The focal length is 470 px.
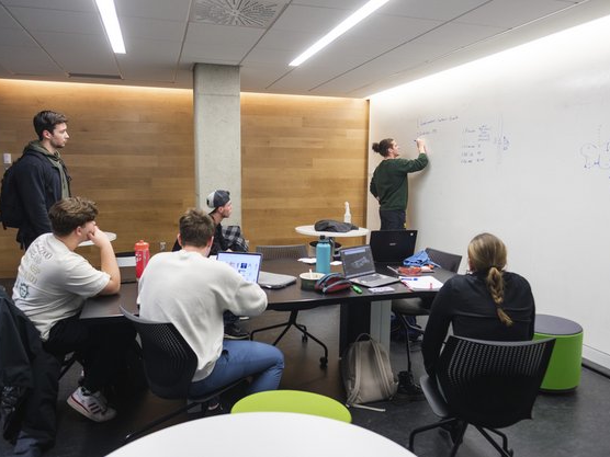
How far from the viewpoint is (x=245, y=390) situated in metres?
2.64

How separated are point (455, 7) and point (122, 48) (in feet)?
9.43

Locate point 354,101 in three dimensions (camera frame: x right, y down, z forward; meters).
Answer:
(0.75, -1.92, 7.03)

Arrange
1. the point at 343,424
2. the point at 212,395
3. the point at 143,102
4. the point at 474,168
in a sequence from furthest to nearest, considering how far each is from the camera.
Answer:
the point at 143,102, the point at 474,168, the point at 212,395, the point at 343,424

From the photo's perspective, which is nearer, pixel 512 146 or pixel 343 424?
pixel 343 424

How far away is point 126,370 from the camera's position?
10.1ft

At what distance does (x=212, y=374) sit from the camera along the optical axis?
2.19 m

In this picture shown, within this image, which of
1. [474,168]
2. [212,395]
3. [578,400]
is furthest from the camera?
[474,168]

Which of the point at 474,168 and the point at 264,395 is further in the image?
the point at 474,168

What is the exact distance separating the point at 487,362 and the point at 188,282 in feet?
4.31

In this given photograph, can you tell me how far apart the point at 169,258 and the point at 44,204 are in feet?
5.51

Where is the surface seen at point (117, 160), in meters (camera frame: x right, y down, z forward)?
(-2.52, -0.92, 6.27)

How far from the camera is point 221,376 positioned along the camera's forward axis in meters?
2.21

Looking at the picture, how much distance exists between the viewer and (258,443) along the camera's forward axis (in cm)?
123

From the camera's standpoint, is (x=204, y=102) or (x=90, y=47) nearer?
(x=90, y=47)

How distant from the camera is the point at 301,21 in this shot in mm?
3436

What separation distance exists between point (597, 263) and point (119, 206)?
5545mm

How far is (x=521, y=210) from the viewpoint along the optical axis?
164 inches

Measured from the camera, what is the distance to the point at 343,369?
3125 mm

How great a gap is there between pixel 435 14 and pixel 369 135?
3.90m

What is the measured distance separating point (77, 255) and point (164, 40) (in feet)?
7.56

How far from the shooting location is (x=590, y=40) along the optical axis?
11.6 ft

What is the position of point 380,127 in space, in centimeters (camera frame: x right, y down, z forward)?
(108, -145, 670)
